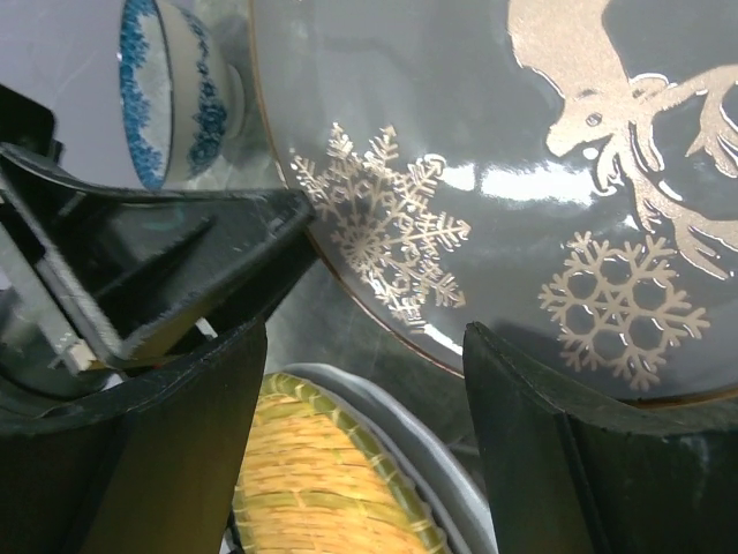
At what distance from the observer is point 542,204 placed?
0.13 m

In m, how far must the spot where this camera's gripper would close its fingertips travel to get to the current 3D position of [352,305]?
0.09

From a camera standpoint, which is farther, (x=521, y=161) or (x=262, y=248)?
(x=262, y=248)

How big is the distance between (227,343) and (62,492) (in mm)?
61

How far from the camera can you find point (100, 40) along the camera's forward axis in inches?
13.65

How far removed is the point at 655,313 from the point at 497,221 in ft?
0.16

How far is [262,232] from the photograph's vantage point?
168 mm

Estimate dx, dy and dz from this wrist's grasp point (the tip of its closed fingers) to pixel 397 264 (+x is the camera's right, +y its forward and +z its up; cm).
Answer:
(1.2, 1.3, 2.2)

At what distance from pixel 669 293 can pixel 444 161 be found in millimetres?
74

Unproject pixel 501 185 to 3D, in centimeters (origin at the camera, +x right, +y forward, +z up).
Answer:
(3.6, 13.4, 2.6)

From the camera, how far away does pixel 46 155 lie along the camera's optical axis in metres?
0.22

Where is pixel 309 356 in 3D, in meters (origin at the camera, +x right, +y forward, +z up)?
(-0.042, 0.279, -0.050)

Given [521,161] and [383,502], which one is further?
[383,502]

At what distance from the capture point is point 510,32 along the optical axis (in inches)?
4.87

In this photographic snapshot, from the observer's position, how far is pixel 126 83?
1.037 feet

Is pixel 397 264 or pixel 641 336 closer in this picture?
pixel 641 336

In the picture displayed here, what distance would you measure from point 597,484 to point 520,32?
0.11 m

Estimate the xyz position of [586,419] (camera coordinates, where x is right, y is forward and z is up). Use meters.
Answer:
(0.032, 0.068, -0.022)

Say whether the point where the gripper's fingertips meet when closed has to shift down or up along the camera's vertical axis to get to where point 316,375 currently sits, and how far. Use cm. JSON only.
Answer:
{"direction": "down", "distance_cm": 2.1}

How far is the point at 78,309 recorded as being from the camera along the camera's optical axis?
0.16 m

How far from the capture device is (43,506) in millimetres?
56

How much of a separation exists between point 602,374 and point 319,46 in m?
0.15

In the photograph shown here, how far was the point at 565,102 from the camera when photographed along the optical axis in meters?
0.12

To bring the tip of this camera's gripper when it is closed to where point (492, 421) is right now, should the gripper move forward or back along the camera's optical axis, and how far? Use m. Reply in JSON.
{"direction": "back", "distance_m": 0.042}

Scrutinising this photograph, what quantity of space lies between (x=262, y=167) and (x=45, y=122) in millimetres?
114
